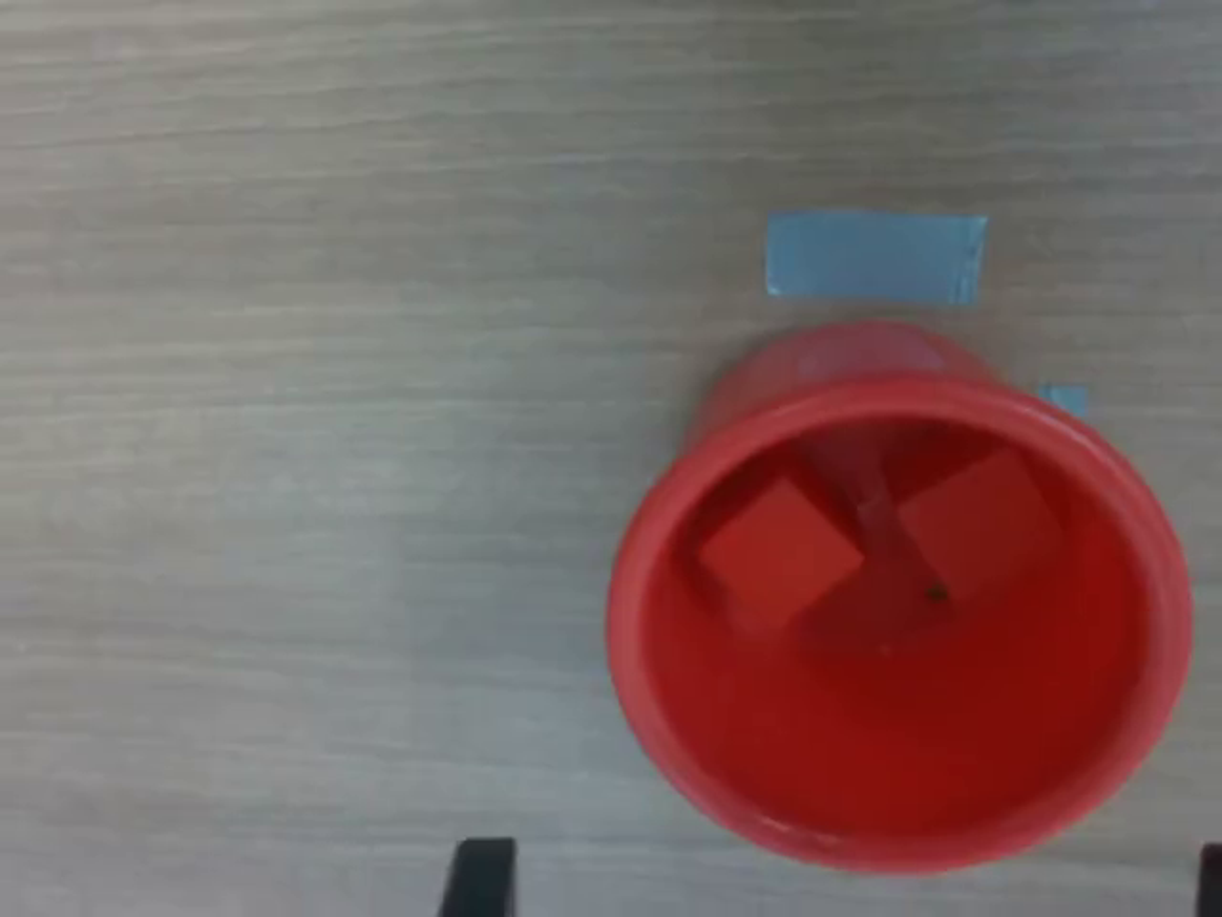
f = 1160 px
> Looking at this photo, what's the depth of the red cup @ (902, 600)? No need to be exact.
Approximately 10 inches.
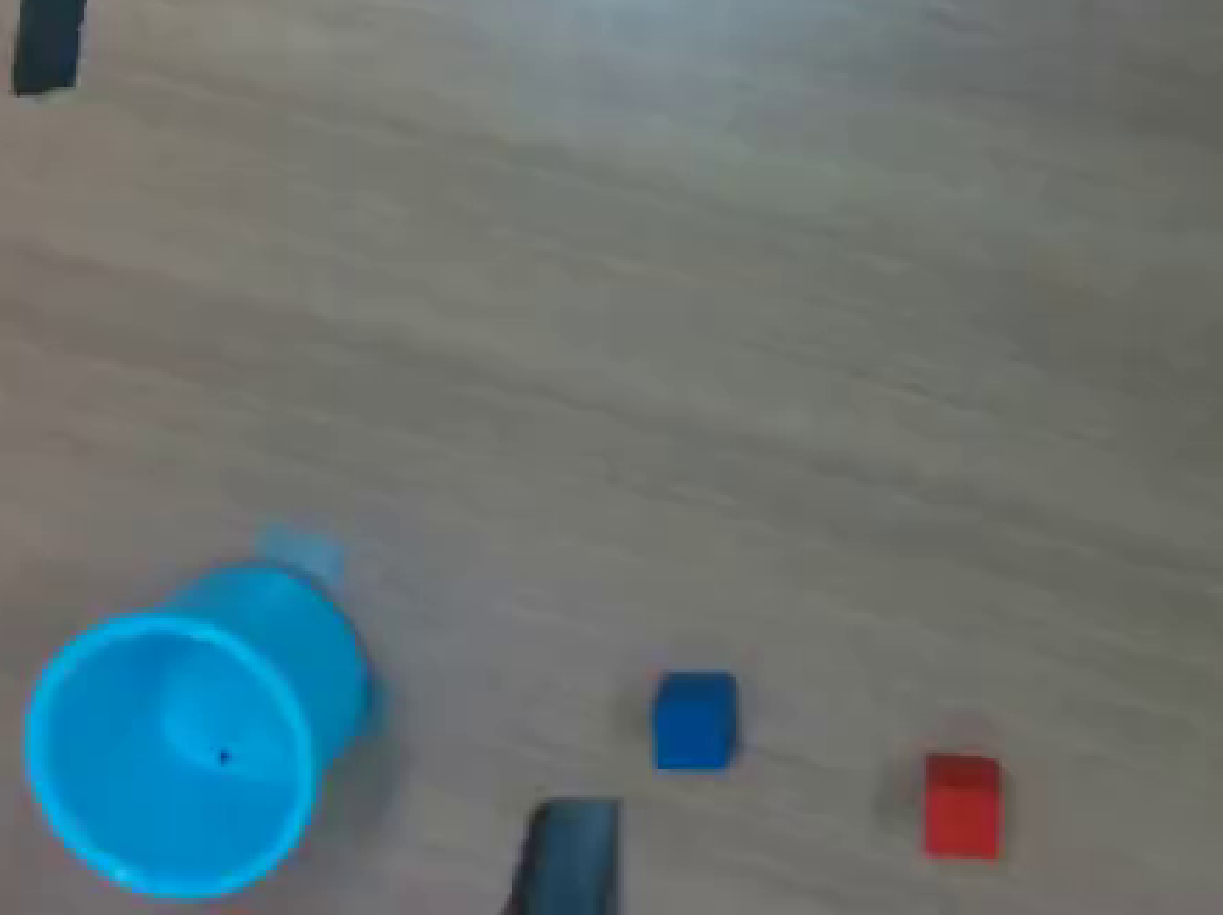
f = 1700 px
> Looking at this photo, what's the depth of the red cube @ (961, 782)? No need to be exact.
Approximately 23 inches.
